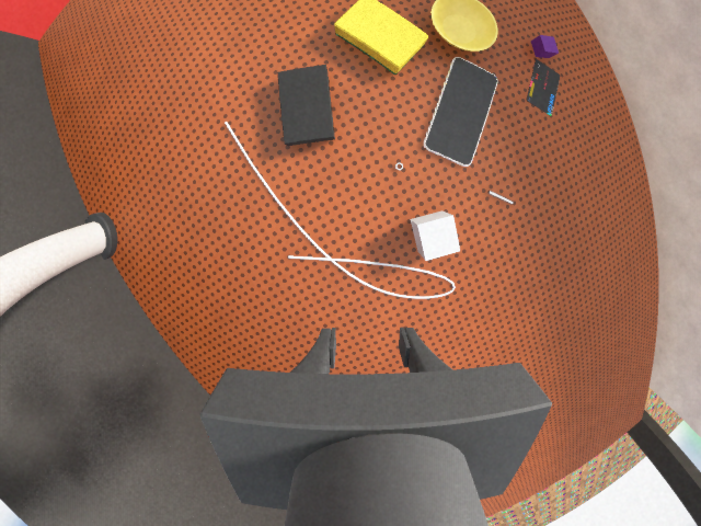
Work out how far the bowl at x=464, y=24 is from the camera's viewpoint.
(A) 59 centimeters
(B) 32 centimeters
B
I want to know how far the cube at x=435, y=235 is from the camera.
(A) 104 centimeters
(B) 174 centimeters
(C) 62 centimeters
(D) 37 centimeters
D
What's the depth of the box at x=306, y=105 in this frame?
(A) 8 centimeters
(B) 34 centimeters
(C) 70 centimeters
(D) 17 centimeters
B
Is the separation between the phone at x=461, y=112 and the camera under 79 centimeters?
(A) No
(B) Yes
B
